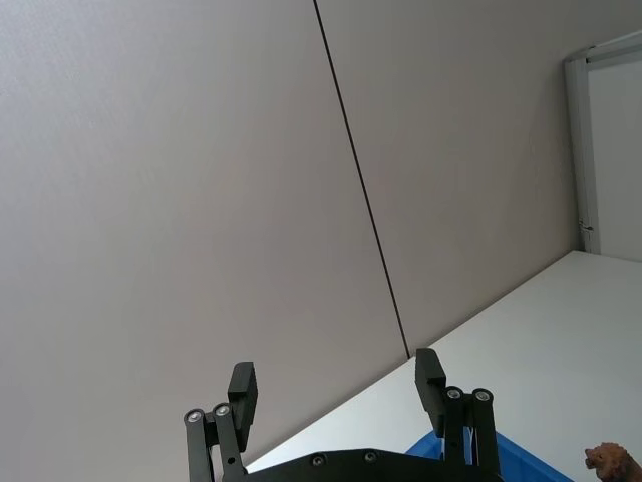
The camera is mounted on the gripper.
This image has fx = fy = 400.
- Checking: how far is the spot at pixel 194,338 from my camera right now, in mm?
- Somewhere near 456 millimeters.
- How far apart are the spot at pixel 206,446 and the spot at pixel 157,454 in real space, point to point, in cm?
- roughly 38.4 centimeters
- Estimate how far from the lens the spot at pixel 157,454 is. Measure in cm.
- 45.4 centimeters.
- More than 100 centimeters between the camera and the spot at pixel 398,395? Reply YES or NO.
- NO
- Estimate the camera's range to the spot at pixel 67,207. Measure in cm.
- That's 37.8 centimeters.
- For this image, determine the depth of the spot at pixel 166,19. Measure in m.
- Estimated at 0.393 meters.
